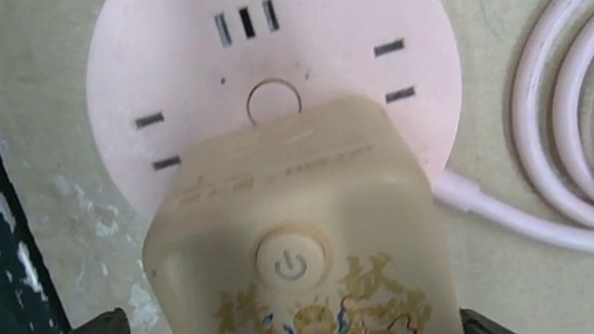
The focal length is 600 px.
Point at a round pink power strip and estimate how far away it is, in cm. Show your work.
Position in the image: (271, 15)
Opposite edges: (87, 71), (450, 25)
Apparent size = √((450 − 87)² + (71 − 25)²) = 366 px
Physical size ≈ 9.5 cm
Distance = focal length × physical size ÷ apparent size = 600 × 9.5 ÷ 366 = 15.6 cm
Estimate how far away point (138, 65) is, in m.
0.157
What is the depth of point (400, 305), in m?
0.114
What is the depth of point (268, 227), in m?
0.107
